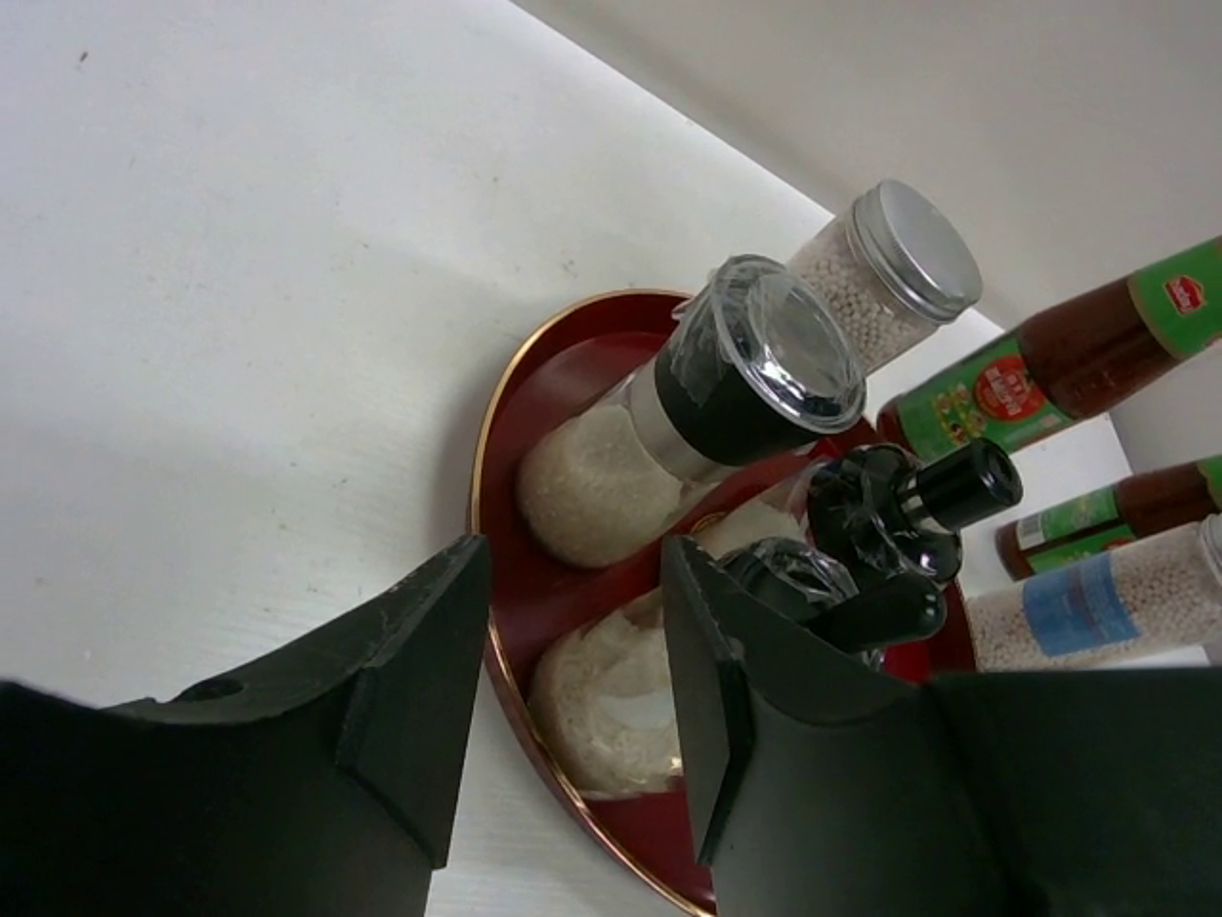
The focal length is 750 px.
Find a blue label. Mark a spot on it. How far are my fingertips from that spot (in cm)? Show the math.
Where the fingertips would meet: at (573, 552), depth ~ 14.9 cm
Blue label: at (1075, 612), depth ~ 40.4 cm
Forward = object depth - fingertip depth = 40.4 - 14.9 = 25.5 cm
Right of the fingertips ~ 26.7 cm
Down from the fingertips ~ 6.2 cm
Distance = sqrt(forward**2 + right**2 + down**2) = sqrt(25.5**2 + 26.7**2 + 6.2**2) = 37.4 cm
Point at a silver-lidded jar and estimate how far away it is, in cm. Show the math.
Location: (888, 266)
Edges: (845, 213), (932, 329)
Span in the image = sqrt((932 - 845)**2 + (329 - 213)**2) = 145 px
Physical span ~ 5.4 cm
Depth = focal length * physical span / span in the image = 750 * 5.4 / 145 = 27.9 cm
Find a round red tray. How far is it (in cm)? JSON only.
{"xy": [596, 342], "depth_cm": 37.4}
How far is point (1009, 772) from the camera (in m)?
0.03
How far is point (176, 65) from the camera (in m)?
0.31
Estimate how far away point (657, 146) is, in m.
0.50
